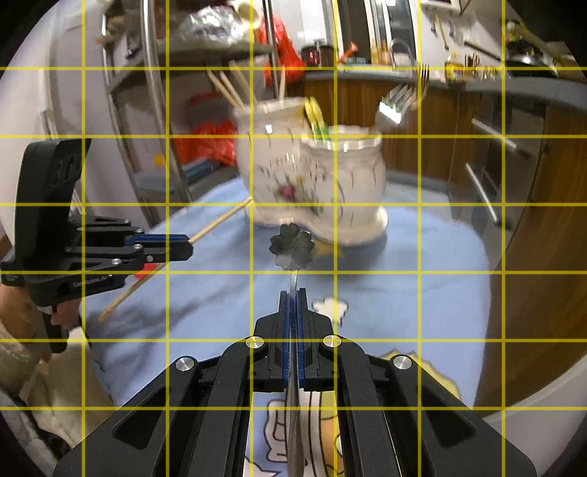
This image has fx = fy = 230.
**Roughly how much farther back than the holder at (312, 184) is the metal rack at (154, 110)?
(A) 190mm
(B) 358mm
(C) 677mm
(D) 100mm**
(A) 190mm

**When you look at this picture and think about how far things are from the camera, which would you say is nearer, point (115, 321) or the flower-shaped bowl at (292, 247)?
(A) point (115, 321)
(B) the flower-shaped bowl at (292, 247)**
(B) the flower-shaped bowl at (292, 247)

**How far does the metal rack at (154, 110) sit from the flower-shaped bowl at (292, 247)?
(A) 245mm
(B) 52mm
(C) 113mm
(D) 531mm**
(D) 531mm

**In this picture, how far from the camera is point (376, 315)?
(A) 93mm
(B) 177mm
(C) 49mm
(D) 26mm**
(B) 177mm

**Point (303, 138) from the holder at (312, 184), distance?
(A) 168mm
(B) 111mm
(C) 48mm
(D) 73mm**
(C) 48mm

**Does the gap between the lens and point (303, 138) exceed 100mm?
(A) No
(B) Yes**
(B) Yes

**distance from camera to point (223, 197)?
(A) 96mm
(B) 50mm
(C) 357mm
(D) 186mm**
(C) 357mm

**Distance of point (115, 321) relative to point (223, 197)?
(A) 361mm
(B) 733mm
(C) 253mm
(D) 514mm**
(C) 253mm

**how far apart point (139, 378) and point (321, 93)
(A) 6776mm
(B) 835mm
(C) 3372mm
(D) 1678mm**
(D) 1678mm

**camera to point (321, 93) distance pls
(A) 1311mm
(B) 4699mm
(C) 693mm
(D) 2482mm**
(A) 1311mm

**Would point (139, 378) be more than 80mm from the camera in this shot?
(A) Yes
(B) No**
(A) Yes

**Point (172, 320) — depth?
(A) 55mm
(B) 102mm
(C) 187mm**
(C) 187mm

